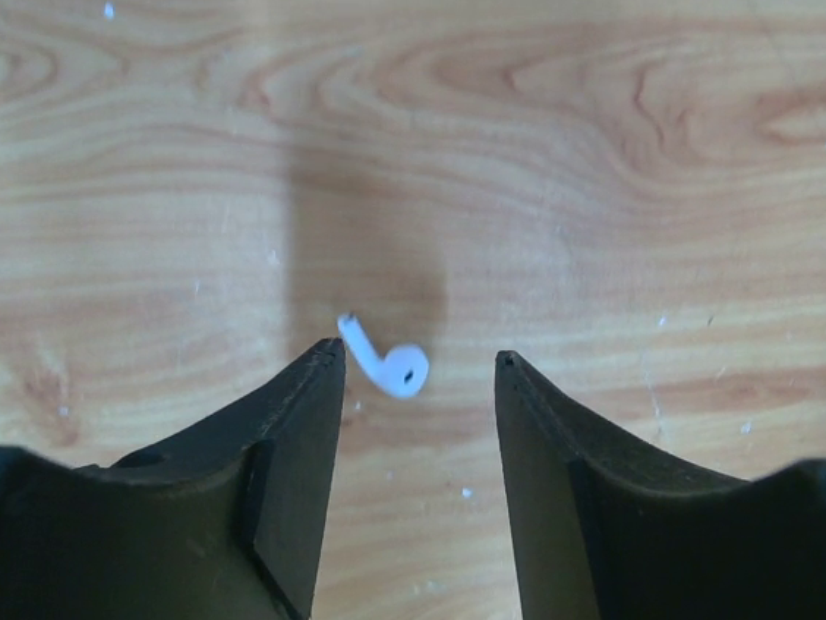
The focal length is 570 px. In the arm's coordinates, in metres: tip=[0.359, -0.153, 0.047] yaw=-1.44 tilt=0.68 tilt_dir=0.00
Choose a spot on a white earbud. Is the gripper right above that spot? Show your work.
White earbud: pixel (400, 374)
Where the gripper would land: (405, 322)
Offset right in the picture ≈ -0.001 m
Offset up in the picture ≈ -0.018 m
Picture right, in the arm's axes = (cos(yaw), sin(yaw)) = (cos(-1.44), sin(-1.44)) = (0.130, -0.991)
Picture up, in the arm's axes = (-sin(yaw), cos(yaw)) = (0.991, 0.130)
Move = offset right · picture right + offset up · picture up = -0.001 · (0.130, -0.991) + (-0.018) · (0.991, 0.130) = (-0.018, -0.001) m
Target = tip + move = (0.359, -0.153) + (-0.018, -0.001) = (0.341, -0.154) m
Length of the move = √((-0.018)² + (-0.001)²) = 0.018 m
Lined up (within 0.02 m)? 0.018 < 0.02, so yes
